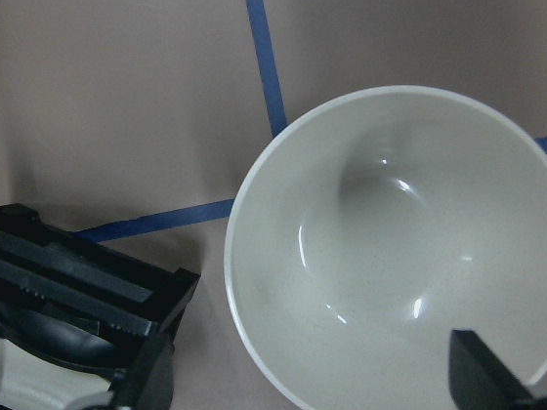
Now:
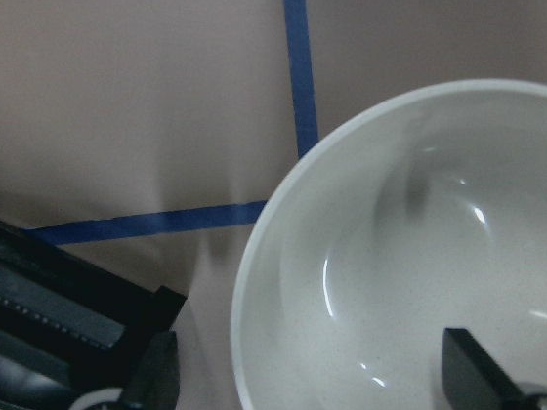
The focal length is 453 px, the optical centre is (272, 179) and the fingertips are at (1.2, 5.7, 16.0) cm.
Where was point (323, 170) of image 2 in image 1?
[287, 162]
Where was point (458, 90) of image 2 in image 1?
[380, 93]
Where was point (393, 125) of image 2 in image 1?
[337, 124]
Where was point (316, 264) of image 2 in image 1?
[294, 237]
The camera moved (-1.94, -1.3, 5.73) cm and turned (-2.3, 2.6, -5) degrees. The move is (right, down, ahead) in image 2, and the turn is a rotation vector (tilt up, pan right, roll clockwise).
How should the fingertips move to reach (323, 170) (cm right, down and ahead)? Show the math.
In image 1: (287, 162)
Lens distortion: small
Corrected for the turn = (287, 162) rotated by (2.3, -2.6, 5) degrees = (269, 144)
Shift in x = 269 - 323 = -54 px
Pixels from centre = 269 - 272 = -3 px
Depth = (focal length * move right - pixels from centre * move ahead) / shift = (453 * (-1.94) - (-3) * 5.73) / (-54) = (-878.82 - (-17.19)) / (-54) = -861.63 / (-54) = 16.0 cm
Right of the camera = (x - centre x) * depth / focal length = (323 - 272) * 16.0 / 453 = 1.8 cm
Down from the camera = (y - centre y) * depth / focal length = (170 - 179) * 16.0 / 453 = -0.3 cm
From the fingertips = (right, down, depth) - fingertips = (1.8, -0.3, 16.0) - (1.2, 5.7, 16.0) = (0.6, -6.0, 0.0) cm
Would closing now pinch that exact spot? no
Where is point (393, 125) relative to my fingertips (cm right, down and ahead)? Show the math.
In image 1: (337, 124)
Lens distortion: small
Corrected for the turn = (337, 124) rotated by (2.3, -2.6, 5) degrees = (322, 111)
Shift in x = 322 - 393 = -71 px
Pixels from centre = 322 - 272 = 50 px
Depth = (focal length * move right - pixels from centre * move ahead) / shift = (453 * (-1.94) - 50 * 5.73) / (-71) = (-878.82 - 286.5) / (-71) = -1165.32 / (-71) = 16.4 cm
Right of the camera = (x - centre x) * depth / focal length = (393 - 272) * 16.4 / 453 = 4.4 cm
Down from the camera = (y - centre y) * depth / focal length = (125 - 179) * 16.4 / 453 = -2.0 cm
From the fingertips = (right, down, depth) - fingertips = (4.4, -2.0, 16.4) - (1.2, 5.7, 16.0) = (3.2, -7.7, 0.4) cm
Would closing now pinch that exact spot? no
